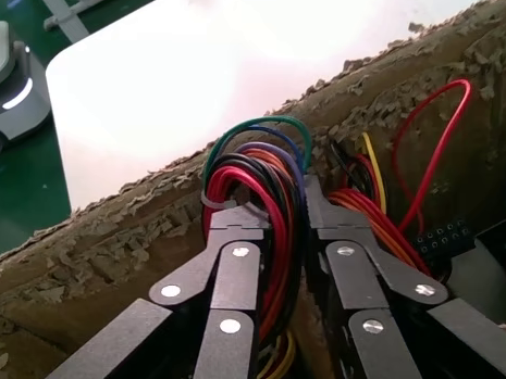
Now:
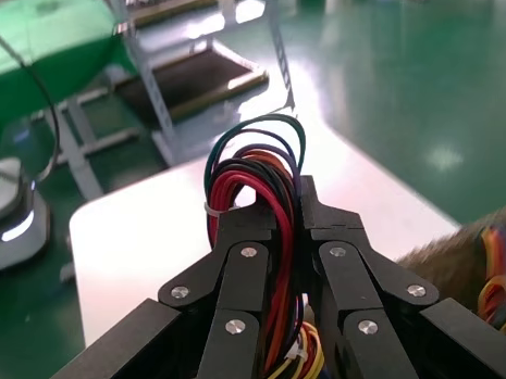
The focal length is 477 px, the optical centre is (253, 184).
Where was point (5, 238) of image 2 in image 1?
[8, 108]
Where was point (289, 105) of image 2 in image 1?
out of view
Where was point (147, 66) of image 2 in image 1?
out of view
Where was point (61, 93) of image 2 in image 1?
out of view
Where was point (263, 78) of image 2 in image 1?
out of view
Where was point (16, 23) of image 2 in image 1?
out of view
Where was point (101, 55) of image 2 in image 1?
out of view
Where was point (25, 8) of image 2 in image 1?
out of view
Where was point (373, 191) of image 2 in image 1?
out of view
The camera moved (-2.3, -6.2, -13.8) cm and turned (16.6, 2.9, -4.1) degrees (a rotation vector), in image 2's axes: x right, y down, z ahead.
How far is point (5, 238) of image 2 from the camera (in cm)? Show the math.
Match in image 1: (8, 108)
Lens distortion: small
Corrected for the turn = (8, 108) rotated by (-16.6, -2.9, 4.1) degrees = (-20, 228)
Parallax in x = -20 − 5 = -25 px
Pixels from centre = -20 − 253 = -273 px
Depth = (focal length × move right − pixels from centre × move ahead) ÷ parallax = (477 × (-2.3) − (-273) × (-13.8)) ÷ (-25) = (-1097.1 − 3767.4) ÷ (-25) = -4864.5 ÷ (-25) = 194.6 cm
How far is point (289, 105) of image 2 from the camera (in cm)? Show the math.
Match in image 1: out of view, so can't triangulate
Estimated depth ≈ 171.8 cm
